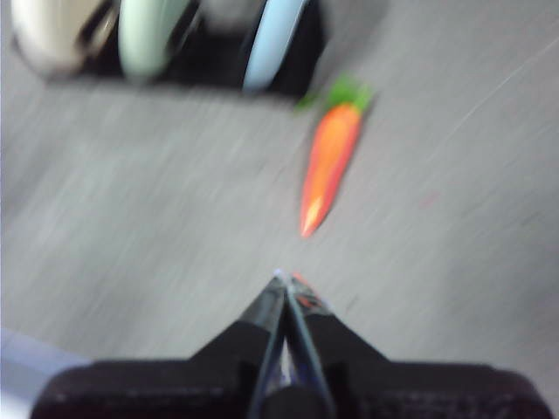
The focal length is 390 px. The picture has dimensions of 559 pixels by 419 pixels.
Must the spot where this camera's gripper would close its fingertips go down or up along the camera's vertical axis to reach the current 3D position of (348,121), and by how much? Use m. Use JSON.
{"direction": "up", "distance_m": 0.118}

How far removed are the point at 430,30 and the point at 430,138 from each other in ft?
0.556

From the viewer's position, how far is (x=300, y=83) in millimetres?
448

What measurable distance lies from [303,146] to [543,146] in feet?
0.807

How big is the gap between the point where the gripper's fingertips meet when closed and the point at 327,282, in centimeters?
24.9

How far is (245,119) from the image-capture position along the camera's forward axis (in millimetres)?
488

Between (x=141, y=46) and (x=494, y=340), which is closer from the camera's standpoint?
(x=494, y=340)

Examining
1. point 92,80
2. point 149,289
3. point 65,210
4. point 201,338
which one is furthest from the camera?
point 92,80

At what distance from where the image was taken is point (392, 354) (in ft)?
1.101

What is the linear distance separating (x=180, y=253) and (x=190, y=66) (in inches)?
10.37

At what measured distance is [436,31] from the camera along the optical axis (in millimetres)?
498

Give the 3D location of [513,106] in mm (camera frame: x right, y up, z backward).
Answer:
(244, 110, -426)

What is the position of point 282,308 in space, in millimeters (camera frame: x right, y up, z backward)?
(-1, -28, -109)

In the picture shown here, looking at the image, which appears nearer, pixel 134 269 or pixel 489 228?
pixel 489 228

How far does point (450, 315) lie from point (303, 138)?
0.243 metres

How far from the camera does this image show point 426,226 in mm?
383

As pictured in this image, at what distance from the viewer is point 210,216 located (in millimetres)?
429

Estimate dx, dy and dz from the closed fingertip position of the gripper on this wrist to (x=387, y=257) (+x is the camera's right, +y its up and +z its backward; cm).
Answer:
(9.6, -2.2, -24.2)

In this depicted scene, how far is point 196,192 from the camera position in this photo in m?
0.447

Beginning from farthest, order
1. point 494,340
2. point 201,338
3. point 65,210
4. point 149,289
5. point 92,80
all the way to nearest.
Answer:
point 92,80 → point 65,210 → point 149,289 → point 201,338 → point 494,340

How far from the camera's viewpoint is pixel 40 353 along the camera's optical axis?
0.390 meters

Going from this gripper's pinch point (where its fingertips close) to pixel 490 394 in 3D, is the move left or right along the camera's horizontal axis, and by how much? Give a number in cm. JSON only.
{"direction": "right", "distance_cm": 2.8}

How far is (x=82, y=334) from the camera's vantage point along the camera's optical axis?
0.392 metres

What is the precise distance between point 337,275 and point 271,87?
0.786 feet

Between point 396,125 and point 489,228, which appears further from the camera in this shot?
point 396,125

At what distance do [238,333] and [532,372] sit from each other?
31.7cm

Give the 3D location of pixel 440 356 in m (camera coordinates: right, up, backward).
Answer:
(0.128, -0.123, -0.328)
